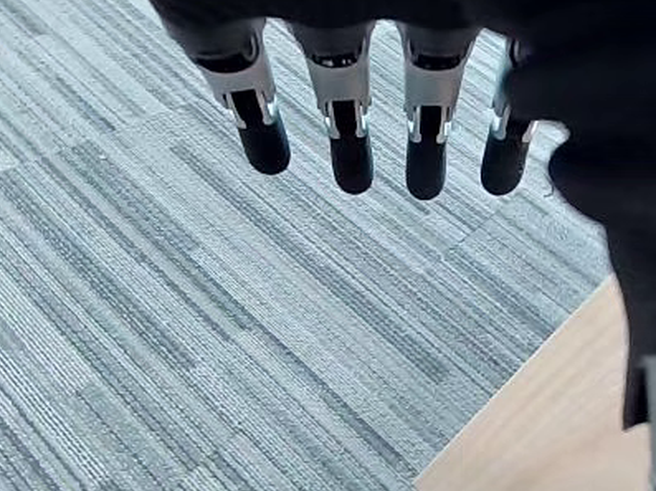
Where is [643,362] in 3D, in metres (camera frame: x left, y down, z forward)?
(-0.039, 0.014, 0.056)

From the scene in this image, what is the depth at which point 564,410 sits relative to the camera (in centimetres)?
25.7

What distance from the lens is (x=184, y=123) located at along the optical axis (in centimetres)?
85.6

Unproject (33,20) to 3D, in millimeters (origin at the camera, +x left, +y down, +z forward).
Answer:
(480, -371, 959)

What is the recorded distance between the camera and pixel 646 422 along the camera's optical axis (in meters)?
0.064

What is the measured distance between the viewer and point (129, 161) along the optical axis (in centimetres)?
78.5

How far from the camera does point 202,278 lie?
66.9 centimetres

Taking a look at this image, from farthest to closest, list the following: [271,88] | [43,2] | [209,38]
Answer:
1. [43,2]
2. [271,88]
3. [209,38]

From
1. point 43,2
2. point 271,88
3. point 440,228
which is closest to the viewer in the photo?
point 271,88

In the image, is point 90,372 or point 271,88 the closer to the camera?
point 271,88

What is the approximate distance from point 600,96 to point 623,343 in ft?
0.687

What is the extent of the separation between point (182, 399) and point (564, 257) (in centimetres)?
61.0

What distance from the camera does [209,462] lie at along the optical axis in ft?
1.706

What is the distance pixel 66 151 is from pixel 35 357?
0.326m

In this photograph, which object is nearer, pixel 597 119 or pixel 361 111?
pixel 597 119

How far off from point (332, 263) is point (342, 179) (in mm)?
528

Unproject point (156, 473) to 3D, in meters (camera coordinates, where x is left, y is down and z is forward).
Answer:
(0.165, 0.223, 0.509)

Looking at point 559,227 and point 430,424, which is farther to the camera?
point 559,227

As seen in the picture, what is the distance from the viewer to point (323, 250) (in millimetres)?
728

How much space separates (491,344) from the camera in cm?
65.8

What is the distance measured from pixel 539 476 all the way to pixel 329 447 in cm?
28.9

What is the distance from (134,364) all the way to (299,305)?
19.7cm

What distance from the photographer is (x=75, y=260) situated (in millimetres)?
660
